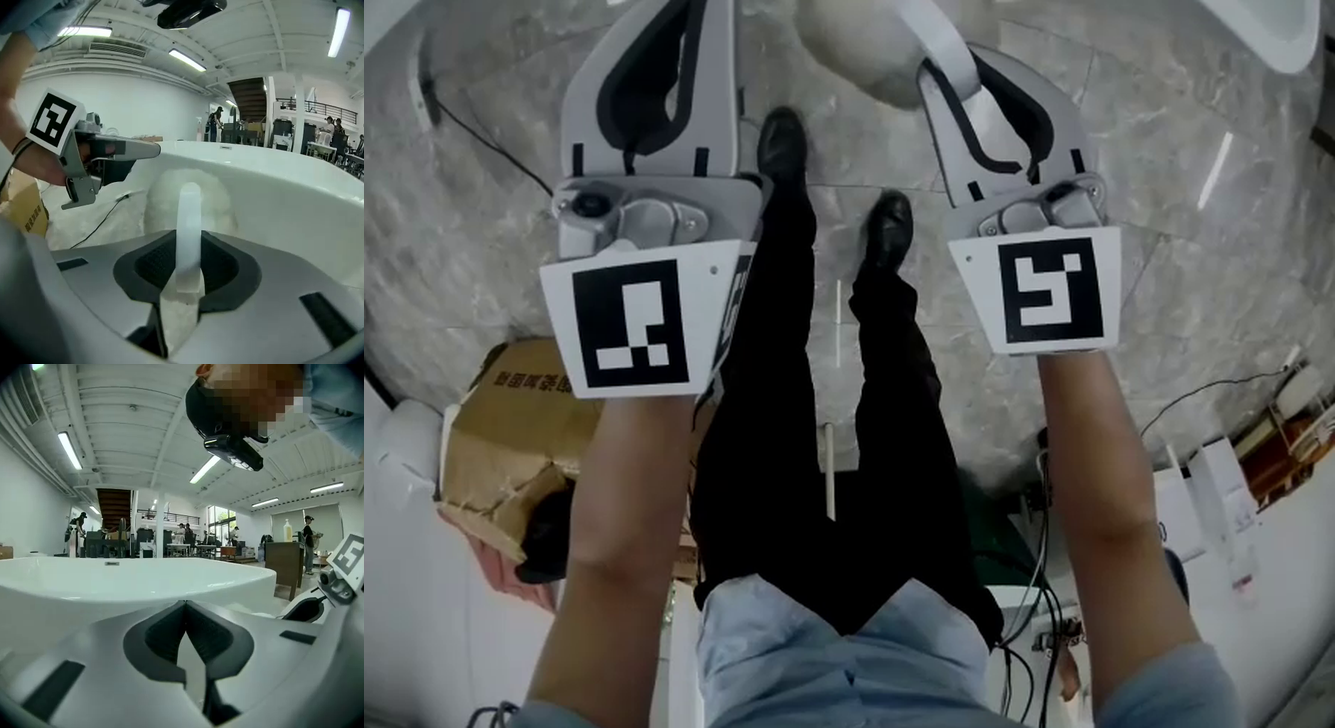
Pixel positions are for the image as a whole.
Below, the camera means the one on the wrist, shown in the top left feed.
Not the pixel distance, the real one: how far is the surface at column 266, row 123 from the surface at column 278, row 148? Answer in metres. Roughly is fine. Digits only. -> 1.2
I need the actual distance from the surface at column 188, row 102 to the surface at column 163, row 137, not the on-screen one. Answer in metres. Roughly is fine. Digits only. -> 1.8
For my depth test, please say which of the surface at column 278, row 148 and the surface at column 266, row 123 is the farther object. -> surface at column 266, row 123
how far is it the surface at column 280, row 121 to the surface at column 231, row 95
Answer in metres. Roughly is fine. Digits only. -> 2.9
which one is more distant the surface at column 280, row 121 or the surface at column 188, row 102 -> surface at column 188, row 102
Seen from the camera, which is farther off, the surface at column 153, row 124 or the surface at column 231, row 95? -> surface at column 231, row 95
